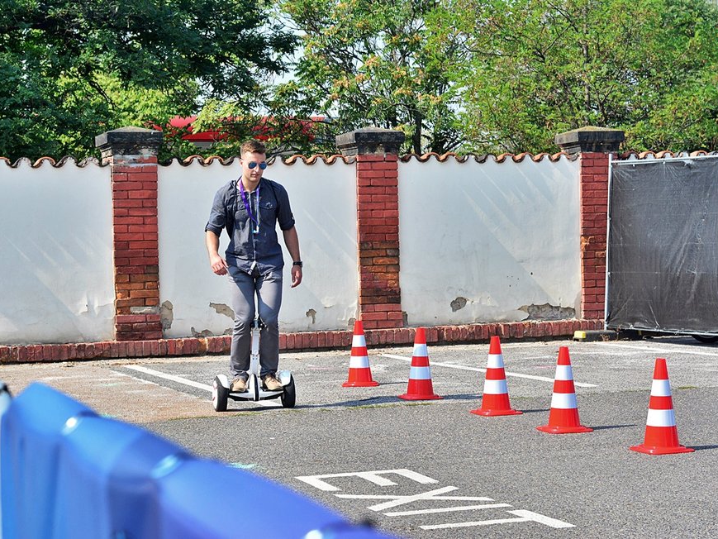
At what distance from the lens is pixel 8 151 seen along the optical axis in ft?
65.4

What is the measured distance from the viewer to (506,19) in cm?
2648

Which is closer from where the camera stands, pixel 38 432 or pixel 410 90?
pixel 38 432

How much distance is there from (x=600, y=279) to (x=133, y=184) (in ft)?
20.5

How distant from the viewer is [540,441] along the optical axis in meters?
7.53

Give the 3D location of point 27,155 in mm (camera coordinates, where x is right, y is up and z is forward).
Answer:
(-5777, 1995, 20266)

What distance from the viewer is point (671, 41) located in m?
25.5

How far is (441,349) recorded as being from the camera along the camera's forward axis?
14.2m

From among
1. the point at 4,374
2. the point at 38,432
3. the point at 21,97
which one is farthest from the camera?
the point at 21,97

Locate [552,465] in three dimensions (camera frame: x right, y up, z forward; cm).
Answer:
(111, -113, 671)

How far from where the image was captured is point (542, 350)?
1378 cm

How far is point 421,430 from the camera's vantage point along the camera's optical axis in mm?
7969

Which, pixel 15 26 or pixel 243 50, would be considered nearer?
pixel 15 26

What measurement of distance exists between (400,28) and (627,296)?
20111 mm

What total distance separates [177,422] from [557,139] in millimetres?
8931

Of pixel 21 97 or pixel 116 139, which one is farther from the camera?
pixel 21 97

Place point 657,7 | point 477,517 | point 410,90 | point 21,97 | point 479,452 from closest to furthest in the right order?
point 477,517
point 479,452
point 21,97
point 657,7
point 410,90

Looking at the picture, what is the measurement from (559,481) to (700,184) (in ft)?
27.6

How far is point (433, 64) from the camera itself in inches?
1203

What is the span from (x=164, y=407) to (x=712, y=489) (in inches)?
178

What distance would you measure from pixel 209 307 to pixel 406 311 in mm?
2492

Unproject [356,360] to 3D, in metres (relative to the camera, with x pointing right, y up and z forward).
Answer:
(-0.02, -0.82, 10.46)

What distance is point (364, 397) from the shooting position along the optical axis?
31.8ft
